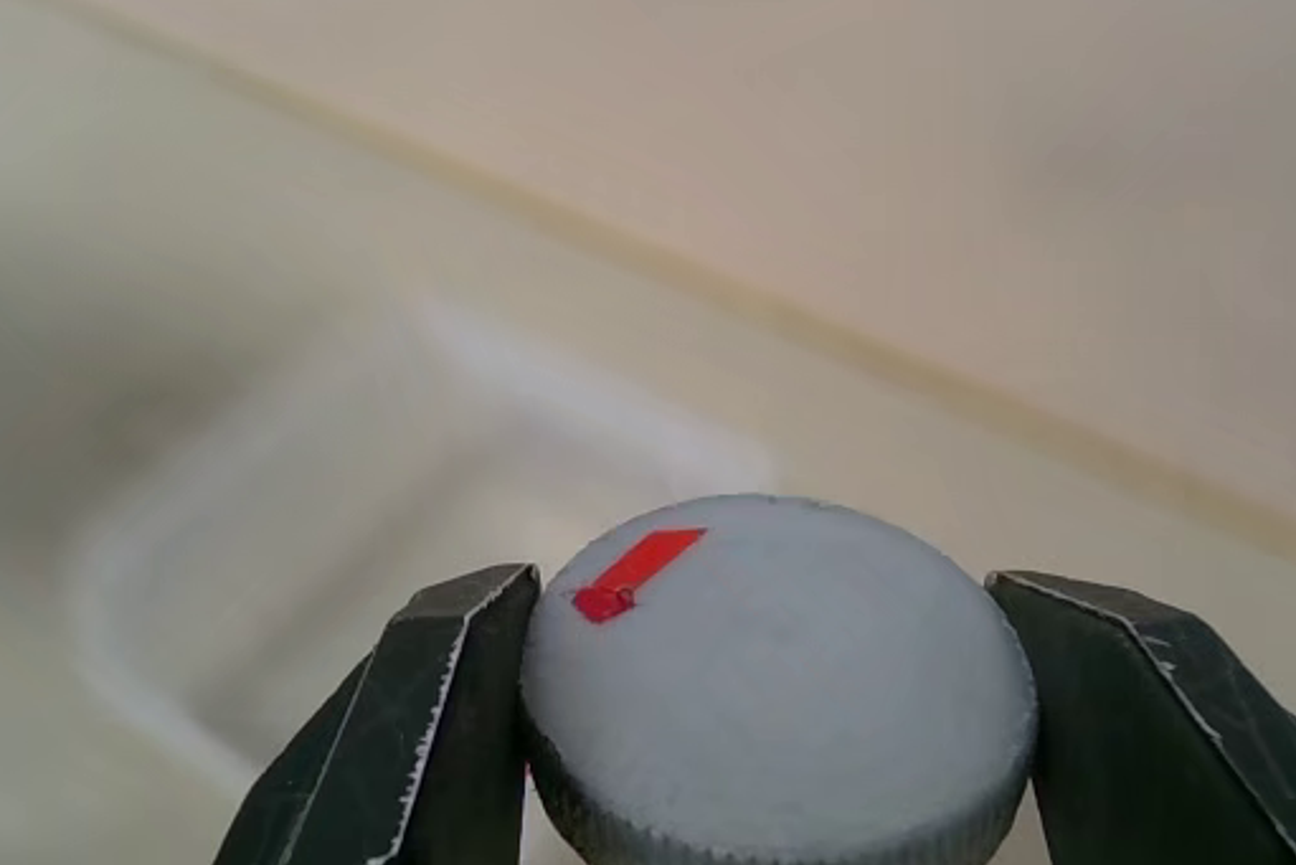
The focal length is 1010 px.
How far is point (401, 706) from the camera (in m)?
0.07
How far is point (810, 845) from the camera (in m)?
0.07
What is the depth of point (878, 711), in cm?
8.3
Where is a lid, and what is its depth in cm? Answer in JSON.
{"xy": [772, 706], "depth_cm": 8.3}
